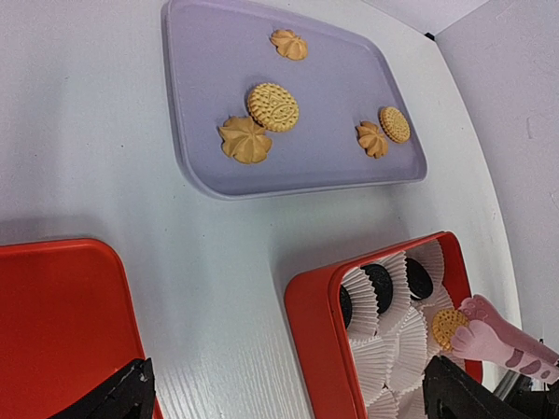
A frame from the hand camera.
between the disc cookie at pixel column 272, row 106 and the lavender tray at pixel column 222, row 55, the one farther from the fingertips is the lavender tray.
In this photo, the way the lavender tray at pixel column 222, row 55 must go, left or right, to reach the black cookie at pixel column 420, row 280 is right.
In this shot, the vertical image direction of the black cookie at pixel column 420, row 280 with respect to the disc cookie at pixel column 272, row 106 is down.
